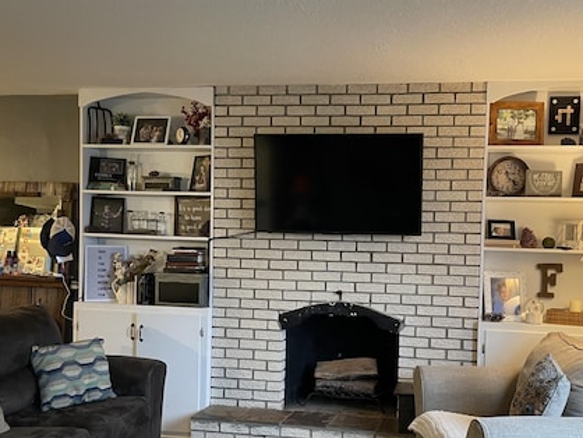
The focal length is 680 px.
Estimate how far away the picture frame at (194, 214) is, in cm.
473.4
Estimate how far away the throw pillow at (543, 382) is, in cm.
305.5
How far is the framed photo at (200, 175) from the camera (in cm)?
468.0
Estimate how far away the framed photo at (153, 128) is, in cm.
473.8
